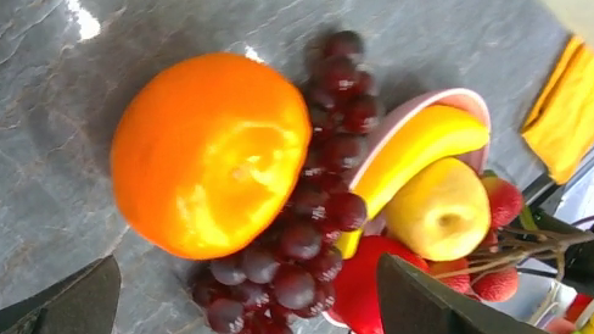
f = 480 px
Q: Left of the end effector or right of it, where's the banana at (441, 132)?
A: That's right.
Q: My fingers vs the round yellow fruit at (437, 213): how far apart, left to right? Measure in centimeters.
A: About 12.5 centimeters to the right, I think.
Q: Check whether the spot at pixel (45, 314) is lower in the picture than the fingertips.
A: Yes.
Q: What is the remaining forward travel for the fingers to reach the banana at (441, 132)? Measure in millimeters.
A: 155 millimeters.
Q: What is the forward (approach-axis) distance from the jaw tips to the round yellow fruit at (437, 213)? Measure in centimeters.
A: About 11.6 centimeters, forward only.
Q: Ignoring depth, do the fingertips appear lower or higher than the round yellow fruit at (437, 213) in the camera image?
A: The fingertips are lower in the camera image.
